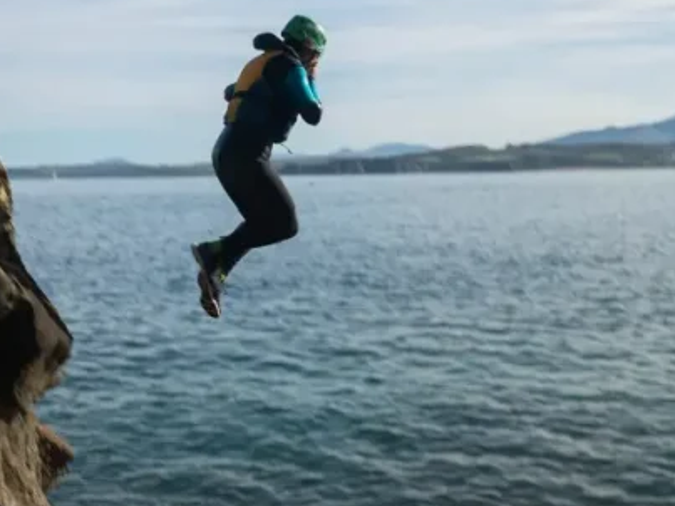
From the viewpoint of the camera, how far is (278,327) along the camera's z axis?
45.0 m

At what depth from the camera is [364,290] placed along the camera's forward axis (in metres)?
56.8

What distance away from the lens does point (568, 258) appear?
71923 millimetres

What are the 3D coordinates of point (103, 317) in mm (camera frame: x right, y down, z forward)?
(-10997, 2929, 48847)

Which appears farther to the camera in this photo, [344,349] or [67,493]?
[344,349]

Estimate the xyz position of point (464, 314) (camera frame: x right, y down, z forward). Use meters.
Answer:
(6.18, 2.88, 47.25)

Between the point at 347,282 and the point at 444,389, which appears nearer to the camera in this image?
the point at 444,389

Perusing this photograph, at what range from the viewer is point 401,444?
86.2 feet

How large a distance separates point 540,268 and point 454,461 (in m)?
42.4

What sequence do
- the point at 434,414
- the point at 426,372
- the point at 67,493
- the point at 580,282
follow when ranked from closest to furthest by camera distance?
the point at 67,493
the point at 434,414
the point at 426,372
the point at 580,282

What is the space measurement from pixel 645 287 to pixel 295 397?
97.3 feet

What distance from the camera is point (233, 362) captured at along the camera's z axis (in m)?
37.5

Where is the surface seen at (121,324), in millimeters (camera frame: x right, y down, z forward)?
(-9717, 3122, 46842)

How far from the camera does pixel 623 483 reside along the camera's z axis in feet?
73.4

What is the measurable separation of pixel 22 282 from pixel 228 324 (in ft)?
111

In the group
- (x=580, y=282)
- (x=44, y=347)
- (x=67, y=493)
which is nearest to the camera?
(x=44, y=347)

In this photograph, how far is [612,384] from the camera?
3174cm

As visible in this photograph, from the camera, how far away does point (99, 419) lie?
1168 inches

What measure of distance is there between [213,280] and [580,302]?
39016mm

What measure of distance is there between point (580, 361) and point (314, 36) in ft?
86.6

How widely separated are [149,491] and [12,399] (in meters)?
11.6

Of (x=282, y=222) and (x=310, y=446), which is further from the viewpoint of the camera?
(x=310, y=446)

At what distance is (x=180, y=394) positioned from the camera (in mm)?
32585
